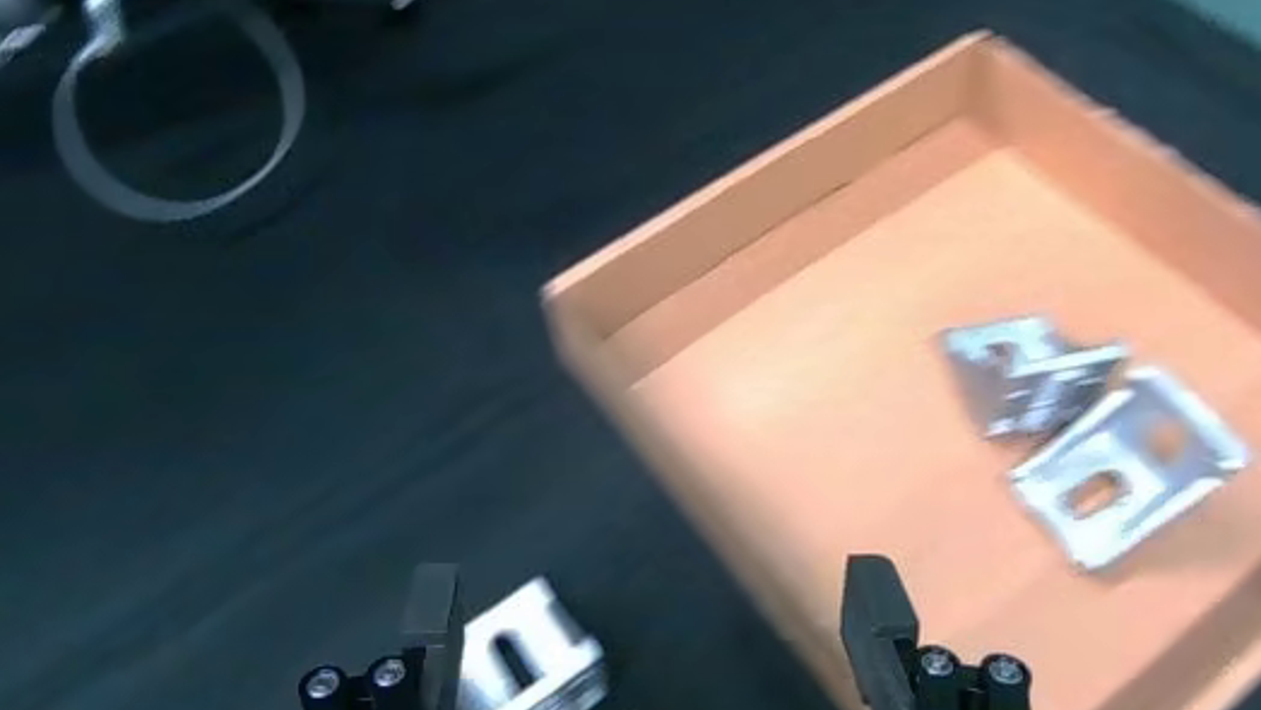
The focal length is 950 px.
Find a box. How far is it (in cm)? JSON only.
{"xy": [756, 333], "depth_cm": 33.4}
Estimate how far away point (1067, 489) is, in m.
0.289
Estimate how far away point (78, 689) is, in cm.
28.0
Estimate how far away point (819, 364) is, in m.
0.325
